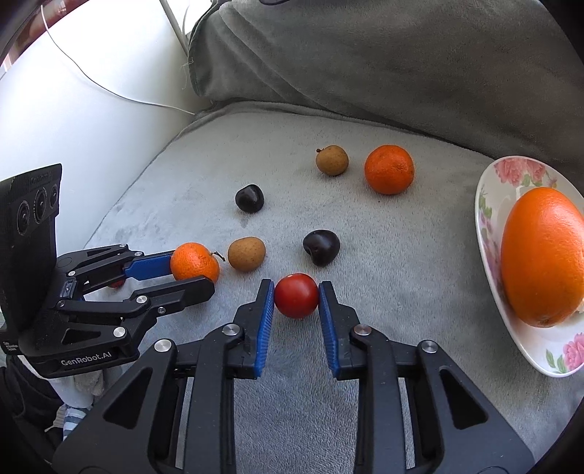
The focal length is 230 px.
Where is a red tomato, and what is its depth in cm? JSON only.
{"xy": [296, 296], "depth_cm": 11.0}
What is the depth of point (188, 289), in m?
0.12
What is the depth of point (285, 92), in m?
0.27
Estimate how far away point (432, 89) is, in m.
0.15
